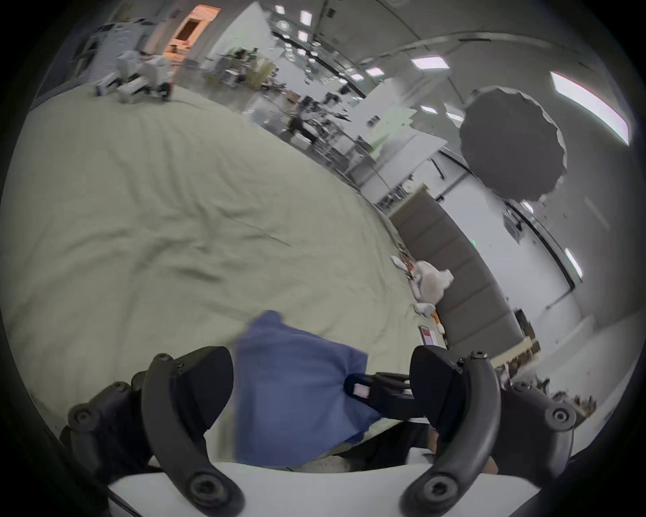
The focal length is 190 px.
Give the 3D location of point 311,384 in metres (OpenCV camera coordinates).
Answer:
(-0.015, 0.161, 0.210)

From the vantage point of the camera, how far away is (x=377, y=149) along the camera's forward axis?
10.949 feet

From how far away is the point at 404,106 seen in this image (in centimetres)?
426.8

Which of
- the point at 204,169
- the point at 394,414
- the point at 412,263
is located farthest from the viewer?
the point at 412,263

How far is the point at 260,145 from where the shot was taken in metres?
0.621

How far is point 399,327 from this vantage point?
50.1 cm

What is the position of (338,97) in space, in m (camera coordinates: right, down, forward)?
(0.309, -3.210, 2.885)

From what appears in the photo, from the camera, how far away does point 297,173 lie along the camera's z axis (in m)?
0.684

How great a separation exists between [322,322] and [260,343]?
0.135 m

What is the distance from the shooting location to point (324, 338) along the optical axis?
0.978 ft

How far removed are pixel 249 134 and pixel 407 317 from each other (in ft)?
2.954

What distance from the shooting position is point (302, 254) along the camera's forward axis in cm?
39.6

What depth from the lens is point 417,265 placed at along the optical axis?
85.6cm

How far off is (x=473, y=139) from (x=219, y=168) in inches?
59.31

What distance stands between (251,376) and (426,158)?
311.5 centimetres

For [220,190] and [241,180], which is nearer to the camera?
[220,190]

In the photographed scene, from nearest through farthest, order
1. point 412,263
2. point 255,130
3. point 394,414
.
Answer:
point 394,414 < point 255,130 < point 412,263

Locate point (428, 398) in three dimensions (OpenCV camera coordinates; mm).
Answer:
(51, 68, 67)

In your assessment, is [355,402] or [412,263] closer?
[355,402]

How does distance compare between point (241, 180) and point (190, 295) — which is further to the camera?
point (241, 180)

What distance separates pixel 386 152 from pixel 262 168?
3.697 m

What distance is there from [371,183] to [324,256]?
3334mm

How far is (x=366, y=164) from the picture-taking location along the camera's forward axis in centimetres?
377.7
